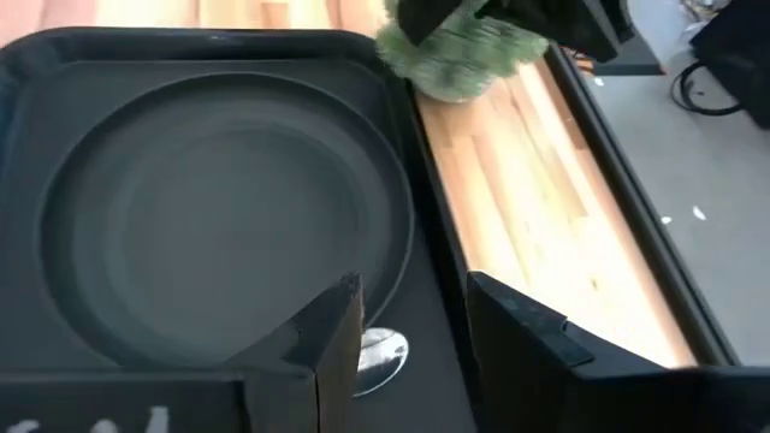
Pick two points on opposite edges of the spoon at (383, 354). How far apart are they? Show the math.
Actual span ≈ 4.3 cm
Opposite edges: (378, 387), (388, 328)
Span in the image = sqrt((388 - 378)^2 + (387 - 328)^2) = 60 px
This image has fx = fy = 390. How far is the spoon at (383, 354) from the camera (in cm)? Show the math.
Depth = focal length * actual span / span in the image = 390 * 4.3 / 60 = 27.9 cm
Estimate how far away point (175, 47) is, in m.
0.361
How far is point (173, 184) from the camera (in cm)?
30.3
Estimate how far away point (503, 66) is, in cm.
28.1
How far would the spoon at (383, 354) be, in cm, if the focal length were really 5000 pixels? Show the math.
Depth = focal length * actual span / span in the image = 5000 * 4.3 / 60 = 358.3 cm
